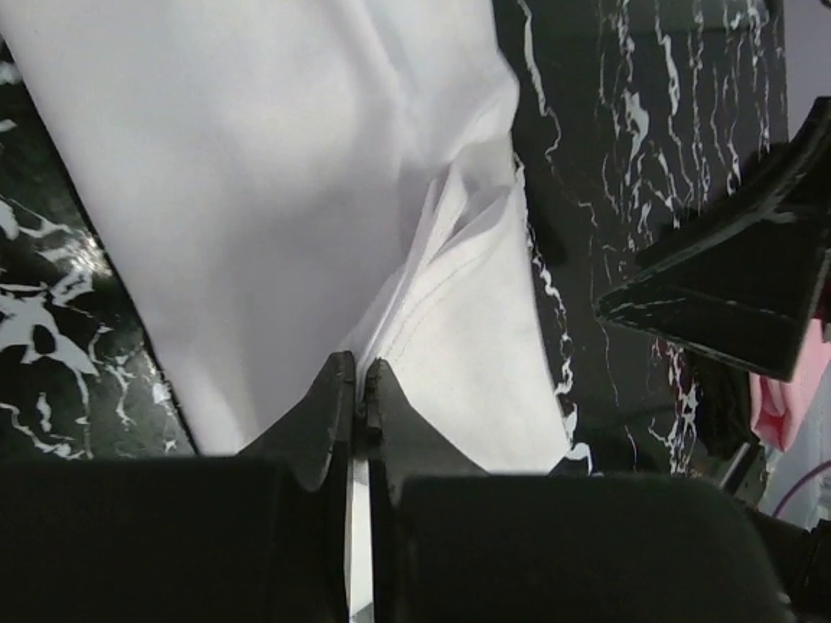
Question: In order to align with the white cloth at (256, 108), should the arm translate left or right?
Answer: left

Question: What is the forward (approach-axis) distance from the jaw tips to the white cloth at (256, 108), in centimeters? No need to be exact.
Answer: 10 cm

